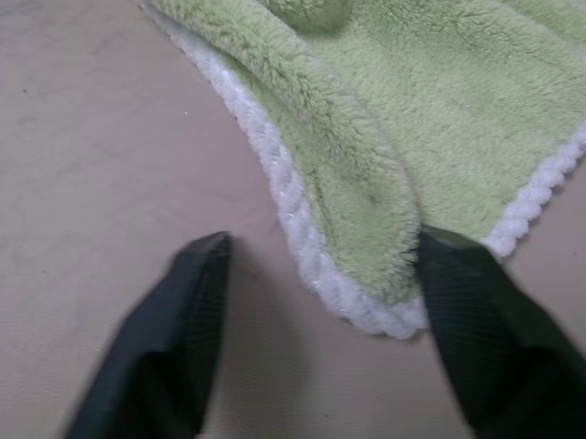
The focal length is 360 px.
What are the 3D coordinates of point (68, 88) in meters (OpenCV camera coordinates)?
(-0.073, -0.043, 0.119)

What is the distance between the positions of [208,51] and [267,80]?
2.7 cm

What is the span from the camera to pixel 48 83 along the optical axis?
0.119m

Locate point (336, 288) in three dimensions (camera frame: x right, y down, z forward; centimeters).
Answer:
(1.2, 1.8, 9.3)

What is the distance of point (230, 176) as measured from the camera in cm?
10.8

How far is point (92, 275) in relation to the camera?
3.77 inches

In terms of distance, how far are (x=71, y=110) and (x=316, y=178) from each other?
8.2 cm

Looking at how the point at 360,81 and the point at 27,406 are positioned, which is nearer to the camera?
the point at 27,406

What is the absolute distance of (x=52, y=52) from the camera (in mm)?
125

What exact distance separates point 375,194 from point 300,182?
0.021 metres

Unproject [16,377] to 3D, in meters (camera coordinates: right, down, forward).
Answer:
(-0.063, 0.037, 0.083)

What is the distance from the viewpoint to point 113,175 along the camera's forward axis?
0.355ft

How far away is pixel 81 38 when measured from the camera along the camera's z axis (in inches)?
5.03

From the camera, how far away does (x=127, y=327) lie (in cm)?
6.4

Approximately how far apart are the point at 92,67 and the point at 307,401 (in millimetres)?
125

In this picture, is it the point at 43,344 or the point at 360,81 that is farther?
the point at 360,81

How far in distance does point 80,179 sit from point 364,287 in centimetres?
8.7

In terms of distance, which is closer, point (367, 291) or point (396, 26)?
point (367, 291)

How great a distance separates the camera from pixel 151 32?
5.02 inches

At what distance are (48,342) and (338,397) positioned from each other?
0.072 metres

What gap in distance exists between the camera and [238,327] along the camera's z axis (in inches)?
3.69
